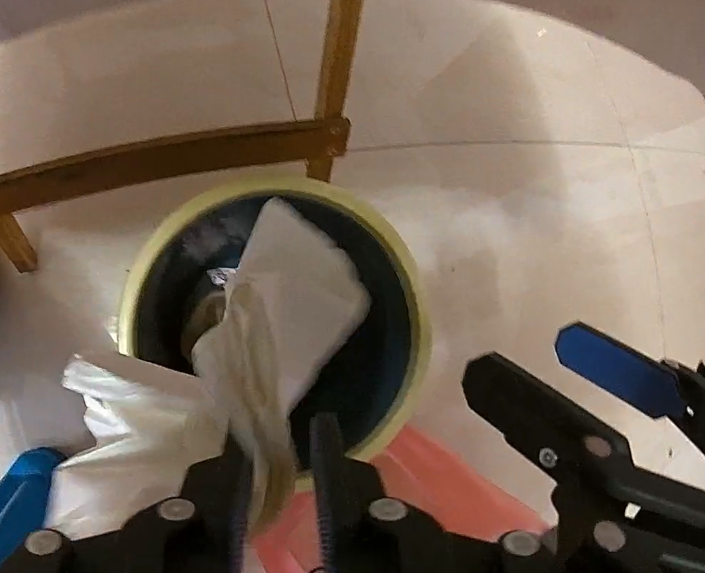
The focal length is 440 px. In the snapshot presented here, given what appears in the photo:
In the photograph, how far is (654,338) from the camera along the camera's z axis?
86.1 centimetres

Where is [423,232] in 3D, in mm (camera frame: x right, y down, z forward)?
(109, -81, 659)

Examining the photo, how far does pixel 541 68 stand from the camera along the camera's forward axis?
0.808 m

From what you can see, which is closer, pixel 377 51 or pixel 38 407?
pixel 38 407

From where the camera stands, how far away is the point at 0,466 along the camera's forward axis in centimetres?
43.0

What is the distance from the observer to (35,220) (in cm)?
48.2

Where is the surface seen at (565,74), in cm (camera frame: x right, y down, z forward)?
(50.1, -48.0, 83.5)

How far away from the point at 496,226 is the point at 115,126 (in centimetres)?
62.2

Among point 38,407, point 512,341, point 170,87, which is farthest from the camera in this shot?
point 512,341

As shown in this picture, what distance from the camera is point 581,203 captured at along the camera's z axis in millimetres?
791

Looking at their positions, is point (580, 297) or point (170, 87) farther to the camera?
point (580, 297)

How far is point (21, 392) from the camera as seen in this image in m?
0.457

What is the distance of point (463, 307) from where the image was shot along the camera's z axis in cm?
67.2

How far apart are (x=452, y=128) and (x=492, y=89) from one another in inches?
5.93

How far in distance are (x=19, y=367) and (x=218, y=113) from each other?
1.547 feet

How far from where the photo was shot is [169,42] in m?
0.587

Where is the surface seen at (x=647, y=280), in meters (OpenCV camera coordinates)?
(0.697, -0.025, 0.860)

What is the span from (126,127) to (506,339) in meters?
0.683

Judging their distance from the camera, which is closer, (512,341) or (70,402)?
(70,402)

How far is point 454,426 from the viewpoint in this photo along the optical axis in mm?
652

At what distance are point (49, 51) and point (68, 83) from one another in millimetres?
90

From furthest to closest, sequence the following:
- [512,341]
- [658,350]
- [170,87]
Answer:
[658,350] > [512,341] > [170,87]

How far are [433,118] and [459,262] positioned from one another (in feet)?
0.806
